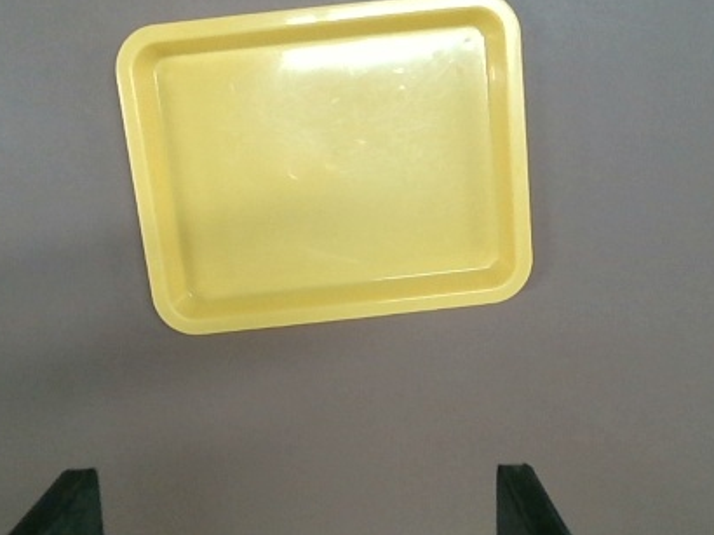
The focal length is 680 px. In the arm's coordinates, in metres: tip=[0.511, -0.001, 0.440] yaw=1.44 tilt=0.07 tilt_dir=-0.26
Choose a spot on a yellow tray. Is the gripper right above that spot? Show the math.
Yellow tray: pixel (330, 152)
Going straight down, the gripper lands at: (330, 208)
Error right in the image ≈ 0.001 m
Error up in the image ≈ 0.049 m
Image right, in the arm's axes = (cos(yaw), sin(yaw)) = (cos(1.44), sin(1.44)) = (0.130, 0.991)
Image up, in the arm's axes = (-sin(yaw), cos(yaw)) = (-0.991, 0.130)
Move = error right × image right + error up × image up = 0.001 × (0.130, 0.991) + 0.049 × (-0.991, 0.130) = (-0.048, 0.007) m
New position = tip + move = (0.511, -0.001) + (-0.048, 0.007) = (0.463, 0.006) m
Distance to move = √((-0.048)² + 0.007²) = 0.049 m
Lined up (within 0.02 m)? 0.049 ≥ 0.02, so no
